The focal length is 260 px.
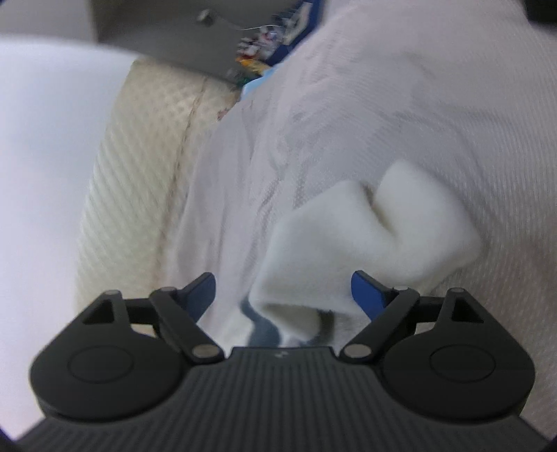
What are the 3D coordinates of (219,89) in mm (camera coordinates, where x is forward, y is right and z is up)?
(993, -276, 547)

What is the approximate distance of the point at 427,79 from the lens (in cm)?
18.3

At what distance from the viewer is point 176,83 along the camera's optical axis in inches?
36.17

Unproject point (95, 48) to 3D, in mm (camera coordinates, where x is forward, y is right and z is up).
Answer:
(766, -882, 785)

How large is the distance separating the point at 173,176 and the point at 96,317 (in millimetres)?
960

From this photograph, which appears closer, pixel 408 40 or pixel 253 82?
pixel 408 40

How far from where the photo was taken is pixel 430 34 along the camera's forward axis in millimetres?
178

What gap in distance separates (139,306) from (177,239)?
0.652m

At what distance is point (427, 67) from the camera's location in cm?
18.2

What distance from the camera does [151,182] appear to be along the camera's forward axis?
90.5cm

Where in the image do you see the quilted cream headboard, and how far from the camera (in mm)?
(139, 209), 893 mm

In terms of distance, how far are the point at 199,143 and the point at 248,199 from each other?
1.851 feet

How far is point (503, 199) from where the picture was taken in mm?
115

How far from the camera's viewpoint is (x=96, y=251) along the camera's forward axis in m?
0.835

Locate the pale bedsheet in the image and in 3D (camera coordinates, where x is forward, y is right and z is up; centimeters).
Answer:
(436, 104), at (17.3, 12.7, 9.3)

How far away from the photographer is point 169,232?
93.5 cm

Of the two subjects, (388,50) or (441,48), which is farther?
(388,50)

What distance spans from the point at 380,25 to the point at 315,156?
0.209m

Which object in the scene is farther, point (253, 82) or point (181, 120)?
point (181, 120)
